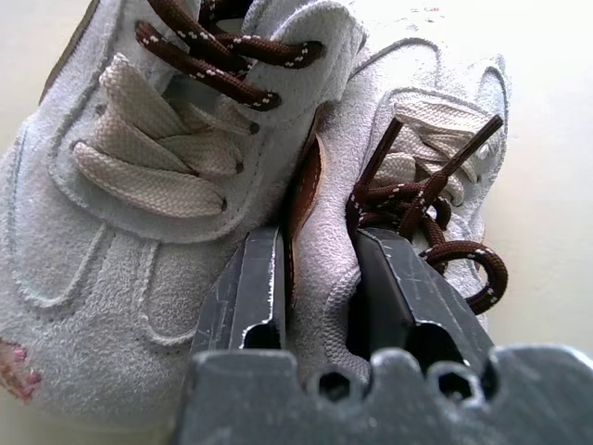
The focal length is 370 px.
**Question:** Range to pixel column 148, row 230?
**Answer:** 8.4 centimetres

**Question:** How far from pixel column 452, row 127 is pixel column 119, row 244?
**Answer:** 9.2 centimetres

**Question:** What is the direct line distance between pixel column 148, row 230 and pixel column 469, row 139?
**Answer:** 8.9 centimetres

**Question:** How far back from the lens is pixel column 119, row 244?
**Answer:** 8.3 centimetres

